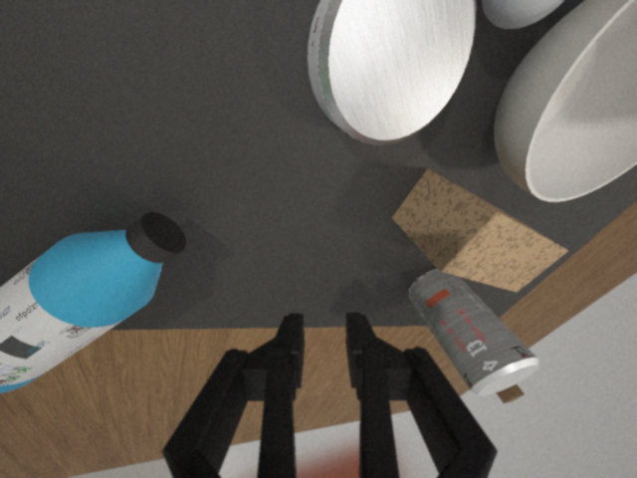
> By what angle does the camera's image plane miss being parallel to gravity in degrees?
Roughly 50°
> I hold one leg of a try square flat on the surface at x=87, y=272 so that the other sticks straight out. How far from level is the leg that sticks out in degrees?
Roughly 46°
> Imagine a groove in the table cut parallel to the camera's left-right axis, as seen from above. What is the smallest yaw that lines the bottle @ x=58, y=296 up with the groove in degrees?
Roughly 31°
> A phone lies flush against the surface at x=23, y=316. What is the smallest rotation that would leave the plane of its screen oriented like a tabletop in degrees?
Roughly 32°
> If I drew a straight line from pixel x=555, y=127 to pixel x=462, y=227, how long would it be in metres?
Roughly 0.143 metres
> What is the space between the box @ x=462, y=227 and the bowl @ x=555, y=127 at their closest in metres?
Roughly 0.020 metres
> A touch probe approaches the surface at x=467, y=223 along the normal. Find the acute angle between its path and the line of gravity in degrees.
Roughly 90°
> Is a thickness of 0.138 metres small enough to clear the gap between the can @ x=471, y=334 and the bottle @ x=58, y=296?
Yep
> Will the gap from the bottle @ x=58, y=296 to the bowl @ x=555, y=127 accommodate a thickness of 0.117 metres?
Yep
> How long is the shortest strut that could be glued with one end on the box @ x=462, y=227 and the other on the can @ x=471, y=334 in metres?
Roughly 0.034 metres
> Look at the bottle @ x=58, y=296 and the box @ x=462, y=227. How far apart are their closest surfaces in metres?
Roughly 0.172 metres
